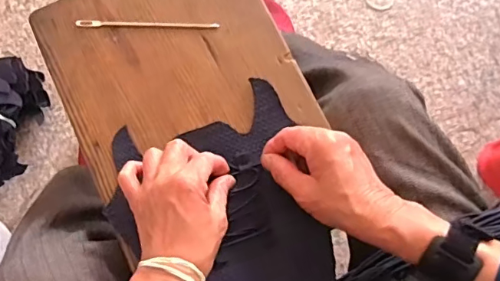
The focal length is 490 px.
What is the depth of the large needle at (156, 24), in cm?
50.7
